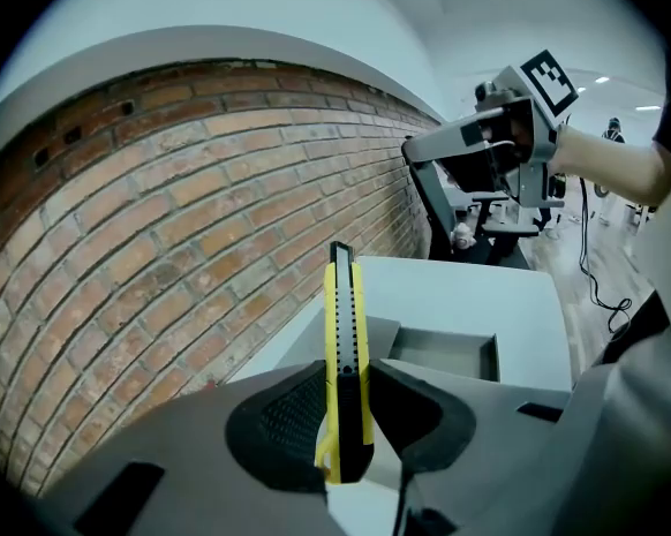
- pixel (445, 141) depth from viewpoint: 0.118 metres
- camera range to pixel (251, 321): 0.377 metres
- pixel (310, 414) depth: 0.072 metres
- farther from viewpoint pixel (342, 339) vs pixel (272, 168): pixel (272, 168)
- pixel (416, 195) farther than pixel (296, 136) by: 0.669 metres
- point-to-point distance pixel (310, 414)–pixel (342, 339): 0.046 metres
